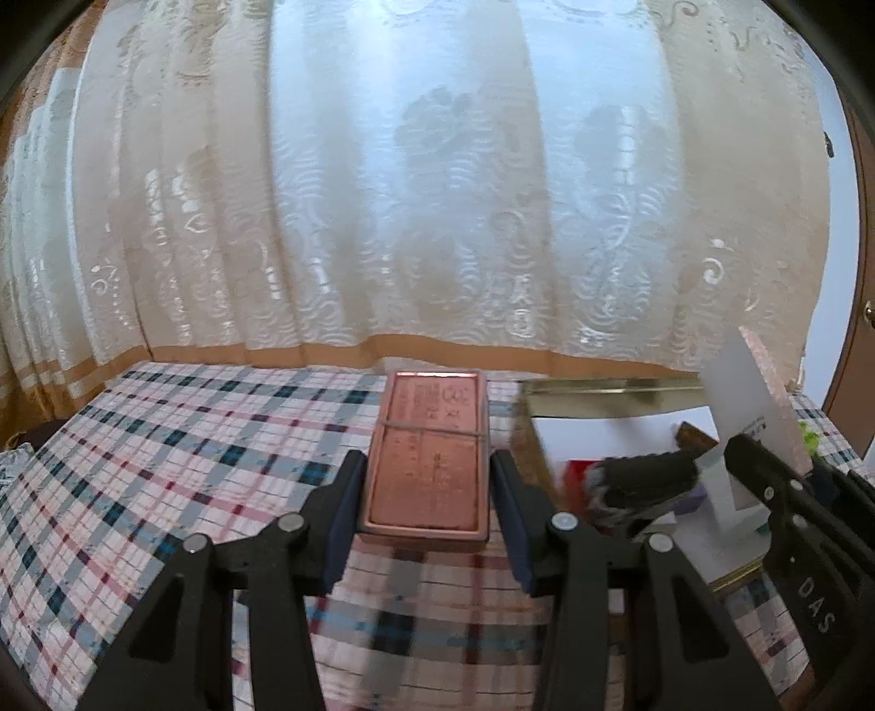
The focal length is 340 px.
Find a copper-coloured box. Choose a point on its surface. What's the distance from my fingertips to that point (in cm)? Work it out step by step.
Where the fingertips would meet: pixel (427, 461), depth: about 13.1 cm
Copper-coloured box: pixel (426, 484), depth: about 10.6 cm
Ahead = object depth - fingertip depth = 10.6 - 13.1 = -2.5 cm
Right of the fingertips: about 0.0 cm
Down from the fingertips: about 0.1 cm
Total distance = sqrt(ahead^2 + right^2 + down^2) = sqrt((-2.5)^2 + 0.0^2 + 0.1^2) = 2.5 cm
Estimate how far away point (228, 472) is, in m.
0.233
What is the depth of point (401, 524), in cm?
9.6
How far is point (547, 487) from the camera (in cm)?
16.8
